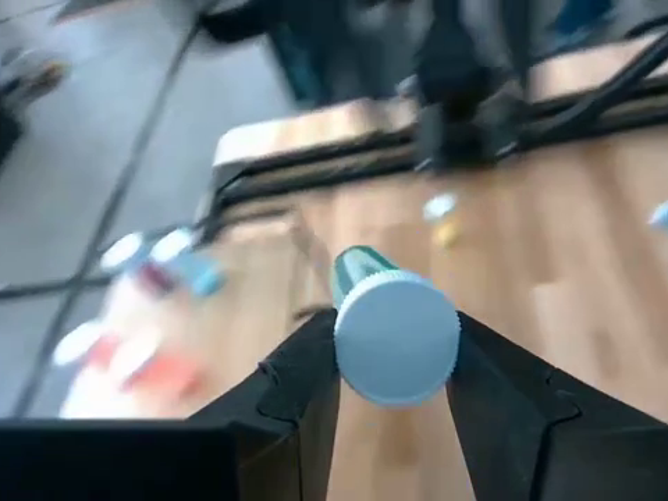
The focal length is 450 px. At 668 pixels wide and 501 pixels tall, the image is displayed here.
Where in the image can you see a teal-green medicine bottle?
(361, 267)

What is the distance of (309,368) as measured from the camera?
2.91 inches

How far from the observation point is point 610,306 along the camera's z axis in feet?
1.40

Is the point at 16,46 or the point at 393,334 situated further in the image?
the point at 16,46

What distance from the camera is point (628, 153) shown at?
1.716 feet

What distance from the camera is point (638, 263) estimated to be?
1.452ft

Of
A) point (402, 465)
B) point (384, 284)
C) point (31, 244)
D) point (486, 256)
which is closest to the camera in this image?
point (384, 284)

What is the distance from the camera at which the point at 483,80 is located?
51.3 centimetres

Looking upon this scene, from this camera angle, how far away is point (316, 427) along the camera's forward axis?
6.7 cm

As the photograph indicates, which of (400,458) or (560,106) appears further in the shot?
(560,106)

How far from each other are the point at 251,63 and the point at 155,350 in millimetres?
2713

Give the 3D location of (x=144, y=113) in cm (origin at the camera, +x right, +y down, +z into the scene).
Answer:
(-113.4, -82.2, 275.8)

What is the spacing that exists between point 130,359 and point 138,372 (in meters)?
0.01

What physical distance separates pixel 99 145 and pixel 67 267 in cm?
92.2

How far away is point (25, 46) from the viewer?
3.83 metres

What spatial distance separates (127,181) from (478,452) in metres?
2.58

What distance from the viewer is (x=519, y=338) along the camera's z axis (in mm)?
438

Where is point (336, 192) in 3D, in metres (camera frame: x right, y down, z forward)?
(0.004, -0.082, 0.643)
